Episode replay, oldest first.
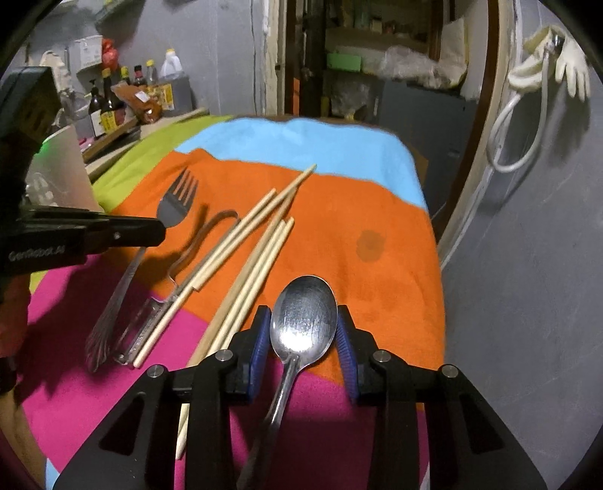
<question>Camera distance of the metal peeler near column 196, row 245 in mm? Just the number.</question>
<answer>173</answer>
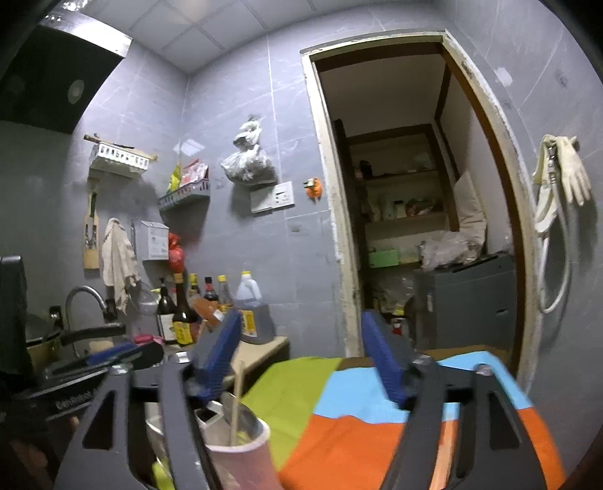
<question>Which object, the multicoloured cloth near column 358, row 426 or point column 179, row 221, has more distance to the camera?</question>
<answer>point column 179, row 221</answer>
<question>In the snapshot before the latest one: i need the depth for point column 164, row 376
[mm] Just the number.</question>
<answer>62</answer>
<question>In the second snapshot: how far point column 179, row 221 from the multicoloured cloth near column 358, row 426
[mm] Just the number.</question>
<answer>1077</answer>
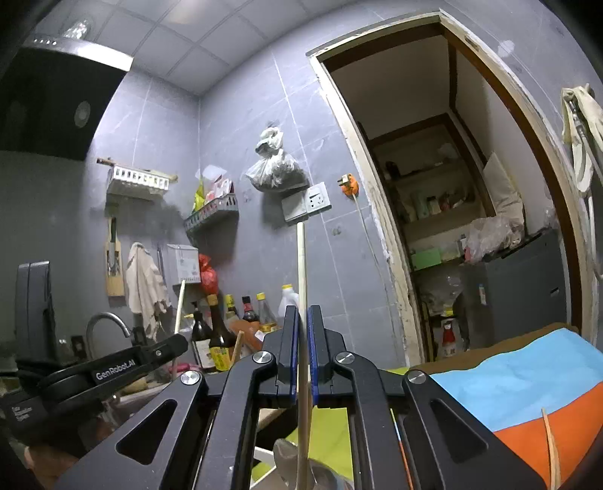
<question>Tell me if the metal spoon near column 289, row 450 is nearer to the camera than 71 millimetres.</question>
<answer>No.</answer>
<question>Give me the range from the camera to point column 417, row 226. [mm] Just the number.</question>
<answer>1762</answer>
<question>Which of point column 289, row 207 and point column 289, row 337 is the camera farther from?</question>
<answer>point column 289, row 207</answer>
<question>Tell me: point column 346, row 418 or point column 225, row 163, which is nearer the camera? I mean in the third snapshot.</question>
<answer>point column 346, row 418</answer>
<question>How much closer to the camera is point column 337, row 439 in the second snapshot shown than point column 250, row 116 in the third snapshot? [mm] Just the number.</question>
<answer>698</answer>
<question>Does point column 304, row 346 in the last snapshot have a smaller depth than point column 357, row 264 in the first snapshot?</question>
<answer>Yes.</answer>
